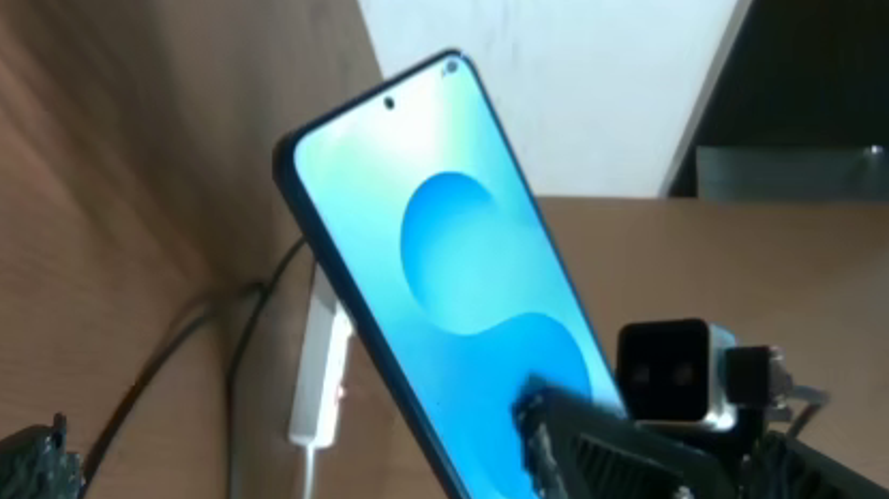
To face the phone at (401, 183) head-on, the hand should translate 0.3 cm to the left and 0.1 cm up.
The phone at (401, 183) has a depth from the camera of 18.4 cm.
